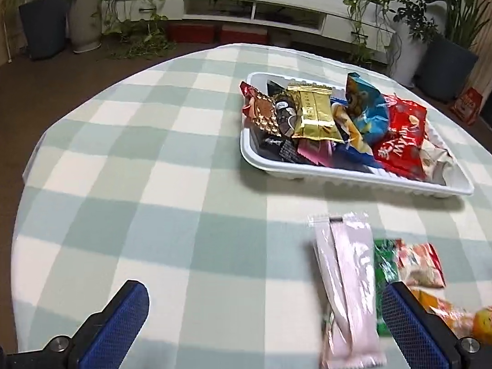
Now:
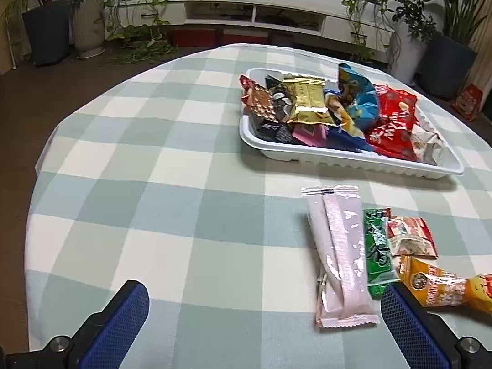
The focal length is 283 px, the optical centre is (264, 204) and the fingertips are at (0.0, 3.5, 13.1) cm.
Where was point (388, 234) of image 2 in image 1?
[398, 268]
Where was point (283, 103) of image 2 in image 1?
[286, 114]
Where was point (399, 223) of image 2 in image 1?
[408, 253]
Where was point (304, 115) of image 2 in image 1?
[310, 130]
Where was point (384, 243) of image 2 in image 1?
[394, 278]
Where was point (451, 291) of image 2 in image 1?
[459, 327]
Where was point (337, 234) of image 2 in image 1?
[345, 270]
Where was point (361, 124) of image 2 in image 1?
[369, 139]
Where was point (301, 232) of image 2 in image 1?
[306, 263]
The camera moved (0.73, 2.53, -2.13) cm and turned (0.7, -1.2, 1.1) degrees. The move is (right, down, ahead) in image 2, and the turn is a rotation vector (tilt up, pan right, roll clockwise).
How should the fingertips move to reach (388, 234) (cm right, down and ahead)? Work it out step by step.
Match in image 1: (398, 268)
Lens distortion: too large to triangulate
Depth: about 23.8 cm
Right of the camera: about 11.2 cm
Down from the camera: about 2.7 cm
From the fingertips = (right, down, depth) - fingertips = (11.2, 2.7, 23.8) - (0.0, 3.5, 13.1) = (11.2, -0.8, 10.7) cm
Between the fingers? no
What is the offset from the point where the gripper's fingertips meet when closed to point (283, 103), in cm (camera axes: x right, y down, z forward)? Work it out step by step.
Match in image 1: (286, 114)
Lens distortion: too large to triangulate
Depth: about 33.8 cm
Right of the camera: about 2.3 cm
Down from the camera: about -12.7 cm
From the fingertips = (right, down, depth) - fingertips = (2.3, -12.7, 33.8) - (0.0, 3.5, 13.1) = (2.3, -16.2, 20.7) cm
Between the fingers? no
